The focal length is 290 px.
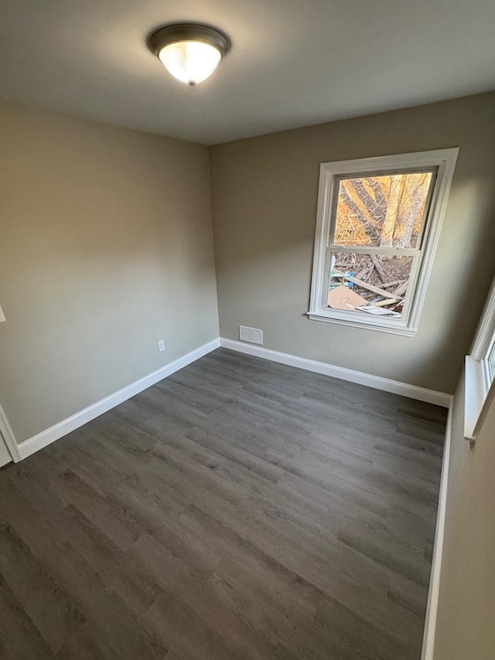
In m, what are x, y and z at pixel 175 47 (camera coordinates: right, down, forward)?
(-0.30, -1.16, 1.26)

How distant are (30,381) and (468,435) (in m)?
2.81

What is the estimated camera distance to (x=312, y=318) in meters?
3.14

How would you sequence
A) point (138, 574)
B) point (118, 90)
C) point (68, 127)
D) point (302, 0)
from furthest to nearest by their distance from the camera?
point (68, 127)
point (118, 90)
point (138, 574)
point (302, 0)

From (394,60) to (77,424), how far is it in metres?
3.23

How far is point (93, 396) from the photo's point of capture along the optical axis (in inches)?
101

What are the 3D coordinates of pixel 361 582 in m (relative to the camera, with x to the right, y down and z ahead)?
(0.56, 1.25, 1.36)

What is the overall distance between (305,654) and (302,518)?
598mm

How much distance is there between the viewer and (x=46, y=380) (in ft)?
7.25

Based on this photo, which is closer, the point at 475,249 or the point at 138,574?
the point at 138,574

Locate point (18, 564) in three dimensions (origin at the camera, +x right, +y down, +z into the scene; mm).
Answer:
(-1218, 1248, 1417)

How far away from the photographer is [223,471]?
1.98 metres

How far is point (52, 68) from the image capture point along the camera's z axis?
4.87 feet

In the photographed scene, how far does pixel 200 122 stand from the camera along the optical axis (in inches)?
94.2

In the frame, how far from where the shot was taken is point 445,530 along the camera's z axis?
1.44 meters

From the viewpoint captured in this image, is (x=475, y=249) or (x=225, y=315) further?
(x=225, y=315)

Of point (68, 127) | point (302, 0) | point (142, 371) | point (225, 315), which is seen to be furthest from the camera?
point (225, 315)

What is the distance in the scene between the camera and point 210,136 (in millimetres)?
2799

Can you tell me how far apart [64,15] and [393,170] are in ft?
7.43

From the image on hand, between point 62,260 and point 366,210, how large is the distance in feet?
8.38

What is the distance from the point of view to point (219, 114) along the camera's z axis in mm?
2220

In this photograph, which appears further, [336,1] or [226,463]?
[226,463]

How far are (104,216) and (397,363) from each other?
9.62 feet
